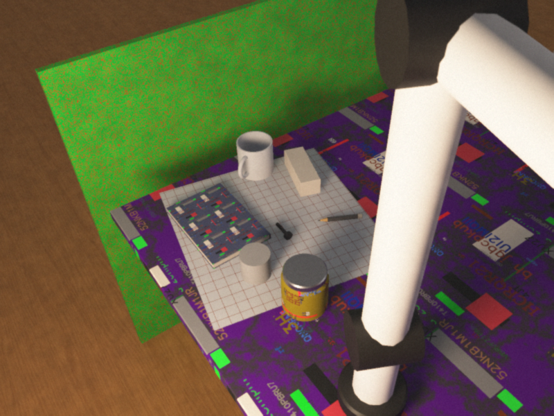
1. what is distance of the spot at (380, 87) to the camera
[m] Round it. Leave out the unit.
1.9
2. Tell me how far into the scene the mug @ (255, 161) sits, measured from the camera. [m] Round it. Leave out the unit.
1.2
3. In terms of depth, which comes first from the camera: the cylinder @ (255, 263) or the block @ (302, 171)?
cylinder
